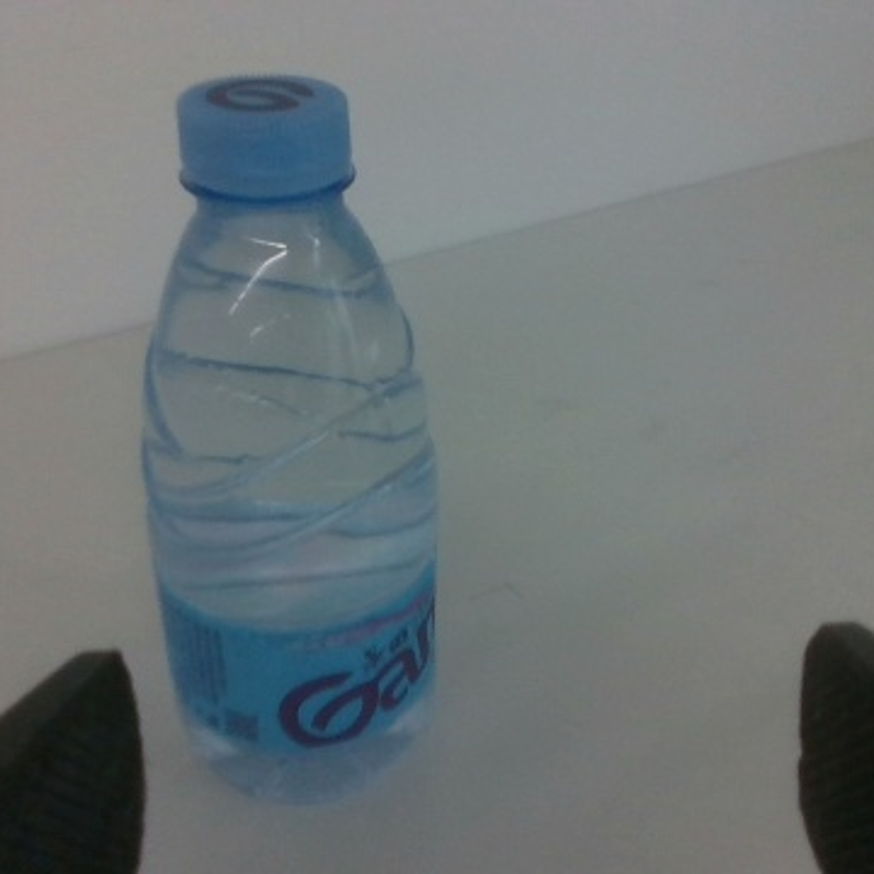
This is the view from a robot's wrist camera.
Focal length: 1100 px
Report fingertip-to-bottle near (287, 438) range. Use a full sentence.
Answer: Distance from the claw tips to the bottle near (287, 438) is estimated at 0.110 m.
